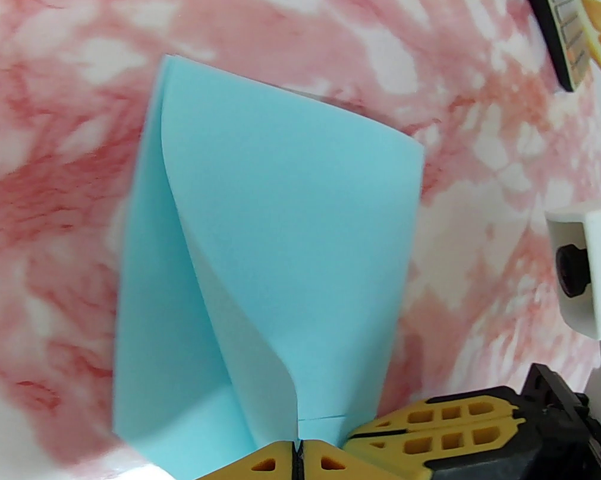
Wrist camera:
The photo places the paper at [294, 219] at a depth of 12.0 centimetres.
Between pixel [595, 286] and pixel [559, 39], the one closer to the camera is pixel [595, 286].
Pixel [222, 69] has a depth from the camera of 10.5 centimetres.
